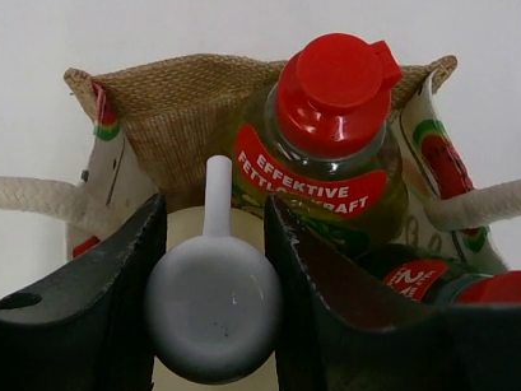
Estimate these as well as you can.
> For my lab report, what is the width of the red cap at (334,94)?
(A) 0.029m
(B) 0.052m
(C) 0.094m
(A) 0.029m
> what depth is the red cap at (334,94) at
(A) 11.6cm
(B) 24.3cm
(A) 11.6cm
